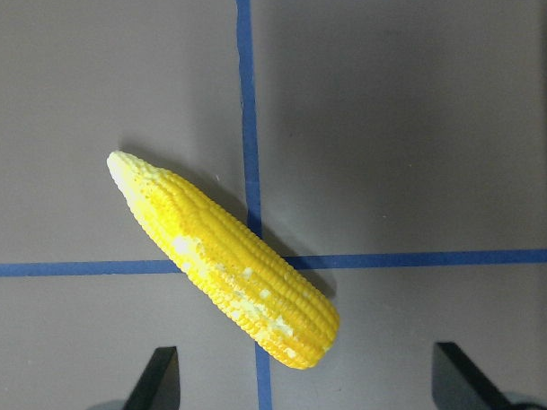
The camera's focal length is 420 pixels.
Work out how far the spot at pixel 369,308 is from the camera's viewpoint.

The depth of the spot at pixel 369,308 is 0.300 meters.

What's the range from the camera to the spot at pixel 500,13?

The camera depth at the spot at pixel 500,13 is 0.267 meters.

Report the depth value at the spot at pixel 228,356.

The spot at pixel 228,356 appears at a camera distance of 0.311 meters.

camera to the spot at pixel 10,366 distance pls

The camera's distance to the spot at pixel 10,366 comes out to 0.319 meters.

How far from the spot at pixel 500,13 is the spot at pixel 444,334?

The distance of the spot at pixel 444,334 from the spot at pixel 500,13 is about 0.219 meters.

